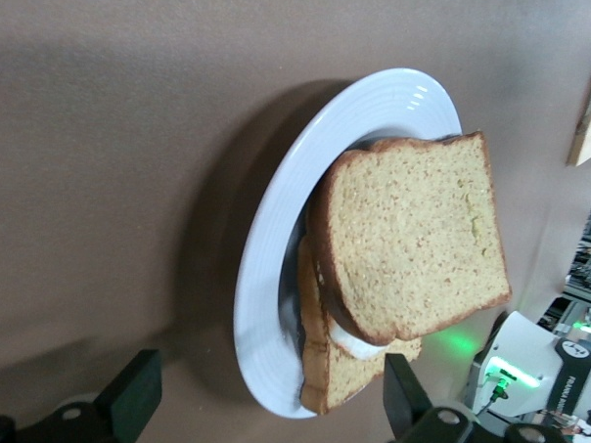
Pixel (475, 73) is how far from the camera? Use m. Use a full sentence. From where the picture was taken, pixel (475, 73) is about 0.334m away.
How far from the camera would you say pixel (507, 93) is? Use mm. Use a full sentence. The z-distance from the camera to pixel (507, 93) is 397mm.
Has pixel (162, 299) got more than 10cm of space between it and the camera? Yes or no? Yes.
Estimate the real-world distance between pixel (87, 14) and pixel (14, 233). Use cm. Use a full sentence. The actual distance between pixel (87, 14) and pixel (14, 233) is close to 7.8cm.
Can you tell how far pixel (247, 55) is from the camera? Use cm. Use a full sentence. From the viewpoint of this photo, pixel (247, 55) is 17.2cm away.
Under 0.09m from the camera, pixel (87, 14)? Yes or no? No.
